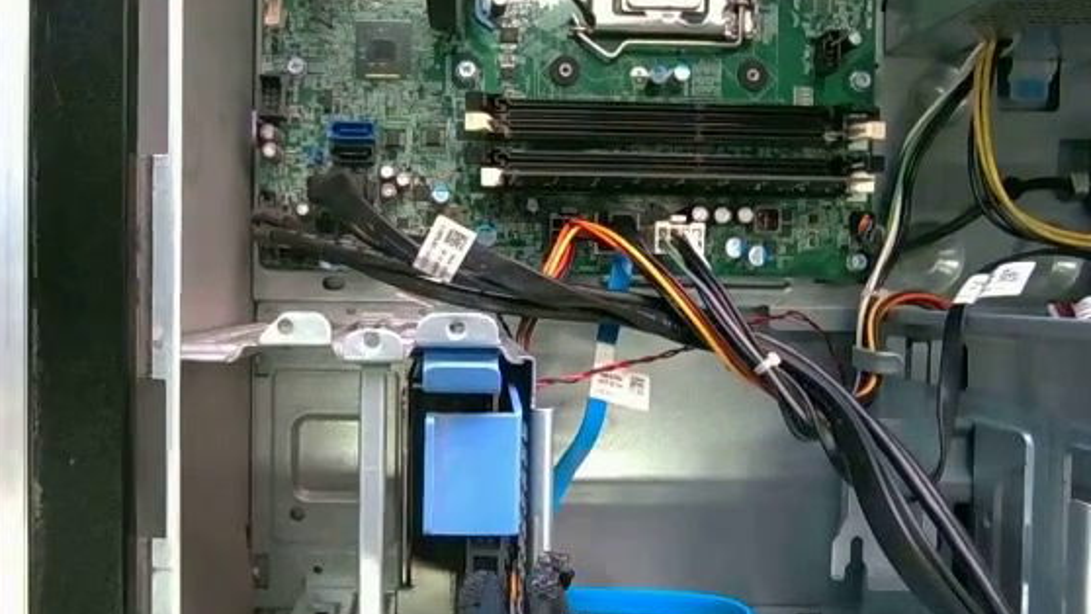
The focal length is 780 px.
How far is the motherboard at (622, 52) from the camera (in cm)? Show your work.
Real span ≈ 24.3 cm
Edge pixels: (259, 52), (874, 52)
Span in the image = 874 - 259 = 615 px
Distance from the camera = focal length × real span / span in the image = 780 × 24.3 / 615 = 30.8 cm
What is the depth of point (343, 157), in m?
0.297
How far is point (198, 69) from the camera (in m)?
0.235
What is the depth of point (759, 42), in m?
0.304
